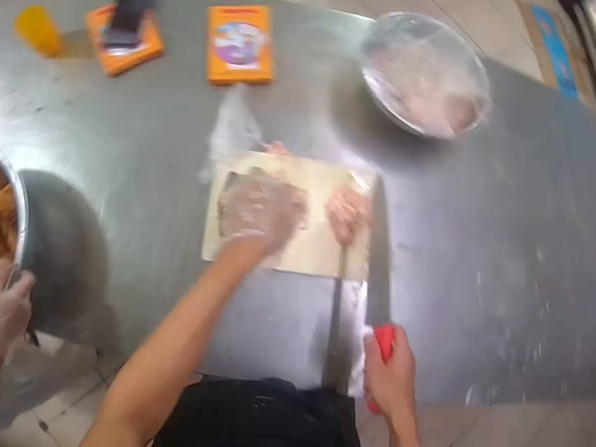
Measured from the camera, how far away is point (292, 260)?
0.683m

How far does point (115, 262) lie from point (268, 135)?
36.0 cm

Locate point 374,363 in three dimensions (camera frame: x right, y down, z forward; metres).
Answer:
(0.110, 0.193, 0.521)

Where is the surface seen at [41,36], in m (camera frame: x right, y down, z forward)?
(-0.527, -0.409, 0.637)

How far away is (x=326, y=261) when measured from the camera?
692mm

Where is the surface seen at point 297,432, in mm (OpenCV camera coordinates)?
(5, 251, 430)

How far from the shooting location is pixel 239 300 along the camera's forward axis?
67.1 centimetres

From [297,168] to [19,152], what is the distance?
0.574 metres

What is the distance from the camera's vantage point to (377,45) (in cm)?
68.5

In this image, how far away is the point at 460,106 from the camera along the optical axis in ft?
2.255

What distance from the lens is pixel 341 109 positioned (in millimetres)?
757

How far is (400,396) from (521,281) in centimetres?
44.5

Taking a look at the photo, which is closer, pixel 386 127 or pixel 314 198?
pixel 314 198

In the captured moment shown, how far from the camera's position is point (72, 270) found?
639 mm

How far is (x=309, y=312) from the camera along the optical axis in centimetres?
68.1

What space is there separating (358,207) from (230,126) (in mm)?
267

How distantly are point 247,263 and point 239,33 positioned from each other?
20.45 inches

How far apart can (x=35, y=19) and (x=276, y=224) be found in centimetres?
65.7

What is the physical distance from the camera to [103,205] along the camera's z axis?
2.168 ft
